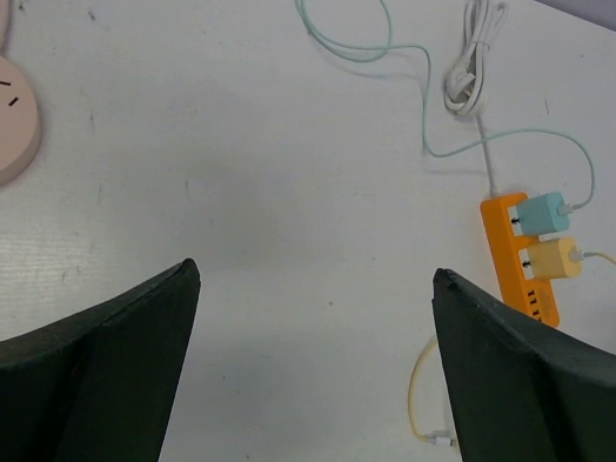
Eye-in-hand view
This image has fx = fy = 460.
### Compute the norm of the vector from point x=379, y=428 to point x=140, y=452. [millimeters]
Approx. 356 mm

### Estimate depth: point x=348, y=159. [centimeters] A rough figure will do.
Approx. 46 cm

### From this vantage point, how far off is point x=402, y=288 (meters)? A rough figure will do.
Approx. 0.46 m

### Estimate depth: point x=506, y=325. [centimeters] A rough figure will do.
Approx. 9 cm

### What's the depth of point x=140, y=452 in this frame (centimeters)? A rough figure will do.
Approx. 11 cm

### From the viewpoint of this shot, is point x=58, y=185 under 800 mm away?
Yes

